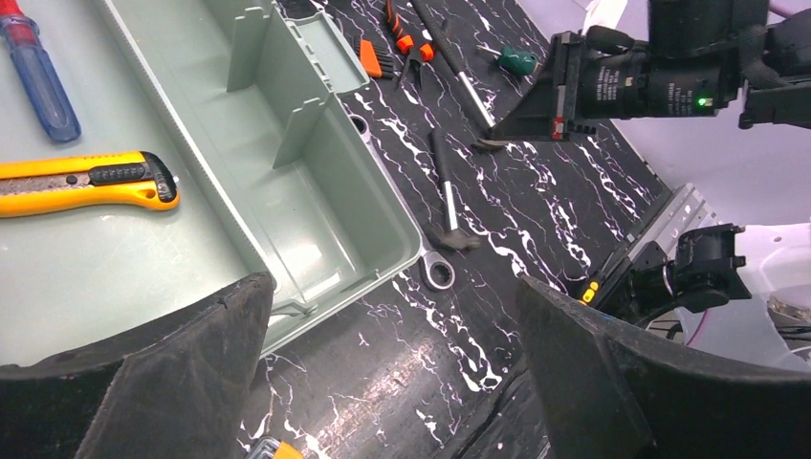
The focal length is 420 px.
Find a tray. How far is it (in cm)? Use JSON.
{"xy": [201, 86], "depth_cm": 43.1}
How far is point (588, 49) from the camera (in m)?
0.368
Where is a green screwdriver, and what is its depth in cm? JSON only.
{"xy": [516, 61], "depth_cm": 63.4}
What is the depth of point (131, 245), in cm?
24.2
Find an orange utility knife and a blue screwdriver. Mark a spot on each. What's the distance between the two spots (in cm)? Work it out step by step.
Orange utility knife: at (49, 185), depth ≈ 22.6 cm
Blue screwdriver: at (54, 100), depth ≈ 24.2 cm
Gap in the image plane ≈ 5.4 cm
Depth gap = 24.2 − 22.6 = 1.6 cm
Distance = √(gap in the image plane² + depth gap²) = √(5.4² + 1.6²) = 5.6 cm
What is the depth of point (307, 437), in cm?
36.0
